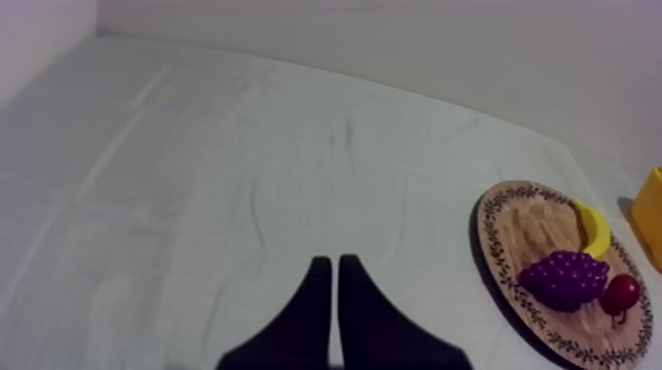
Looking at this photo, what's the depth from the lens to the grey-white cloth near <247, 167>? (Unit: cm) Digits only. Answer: 42.1
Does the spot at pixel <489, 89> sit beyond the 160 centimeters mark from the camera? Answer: No
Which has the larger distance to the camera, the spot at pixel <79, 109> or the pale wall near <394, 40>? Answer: pale wall near <394, 40>
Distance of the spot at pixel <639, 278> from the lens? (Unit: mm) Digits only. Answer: 436
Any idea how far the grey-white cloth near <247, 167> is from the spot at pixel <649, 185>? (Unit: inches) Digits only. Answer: 27.0
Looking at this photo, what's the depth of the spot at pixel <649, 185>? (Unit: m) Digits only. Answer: 0.518
